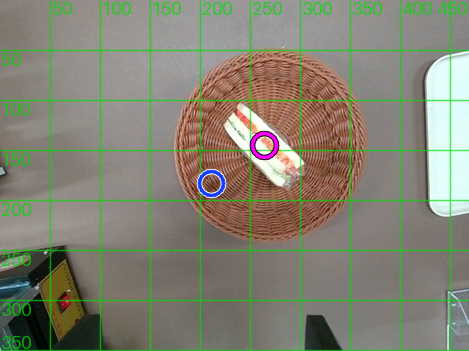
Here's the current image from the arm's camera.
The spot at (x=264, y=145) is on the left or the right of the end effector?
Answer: right
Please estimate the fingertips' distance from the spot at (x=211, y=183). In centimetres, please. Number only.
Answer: 43.5
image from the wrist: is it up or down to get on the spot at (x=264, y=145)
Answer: up
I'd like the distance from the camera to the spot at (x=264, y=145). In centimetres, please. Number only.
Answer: 48.7
